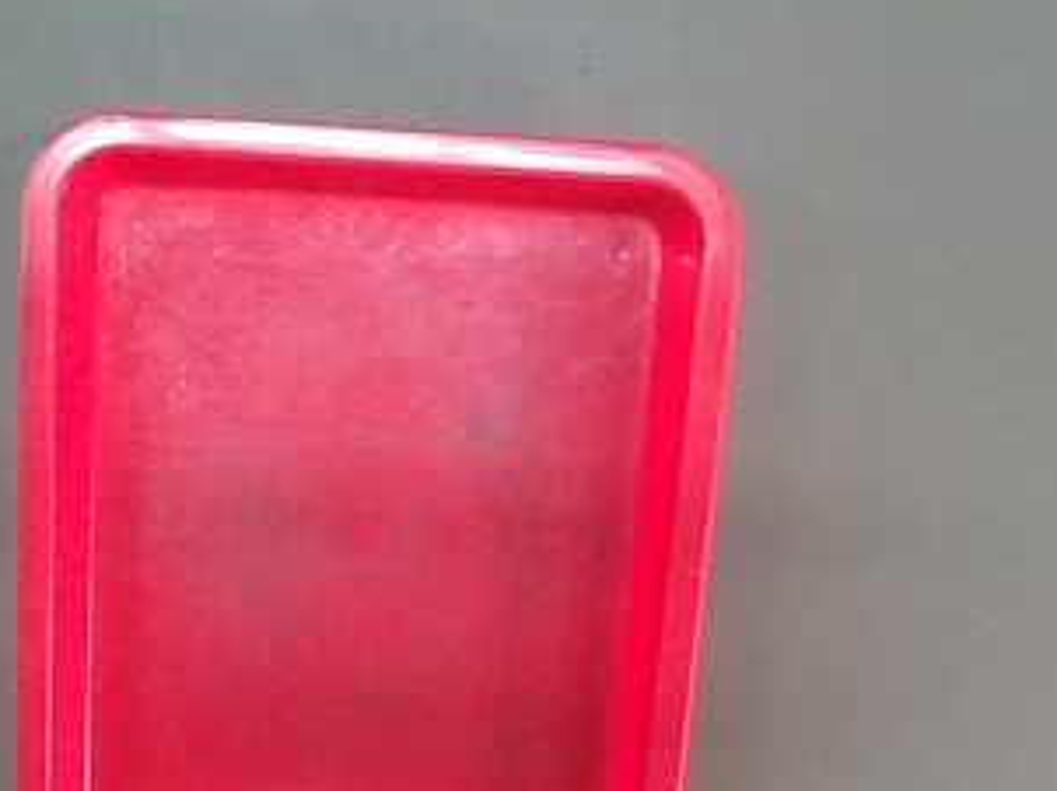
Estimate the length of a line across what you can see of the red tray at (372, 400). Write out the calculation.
Actual size ≈ 26.2 cm
Opposite edges: (21, 529), (702, 568)
Size in the image = √((702 - 21)² + (568 - 529)²) = 682 px
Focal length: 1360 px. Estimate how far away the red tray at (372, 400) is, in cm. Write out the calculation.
Depth = focal length · actual size / size in the image = 1360 · 26.2 / 682 = 52.2 cm
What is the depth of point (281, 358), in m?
0.53
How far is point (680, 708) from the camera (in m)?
0.53
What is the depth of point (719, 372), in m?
0.50
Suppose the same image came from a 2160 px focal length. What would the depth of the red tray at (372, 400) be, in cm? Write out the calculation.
Depth = focal length · actual size / size in the image = 2160 · 26.2 / 682 = 83.0 cm
